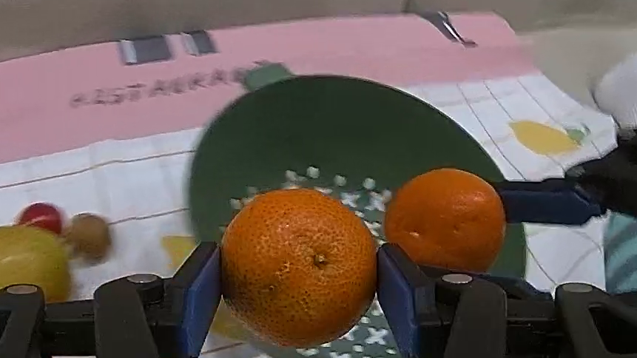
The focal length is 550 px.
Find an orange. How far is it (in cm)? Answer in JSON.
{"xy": [300, 265], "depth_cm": 12.5}
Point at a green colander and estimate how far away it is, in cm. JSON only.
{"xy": [347, 112], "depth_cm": 36.4}
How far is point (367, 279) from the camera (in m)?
0.13
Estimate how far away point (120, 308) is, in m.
0.09
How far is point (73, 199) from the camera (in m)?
0.34
